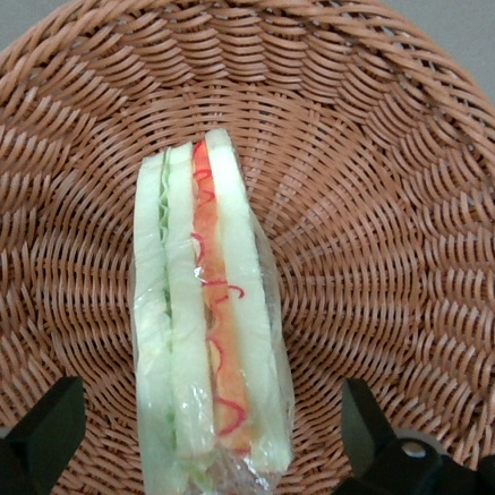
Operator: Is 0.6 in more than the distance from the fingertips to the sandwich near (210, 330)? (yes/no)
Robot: no
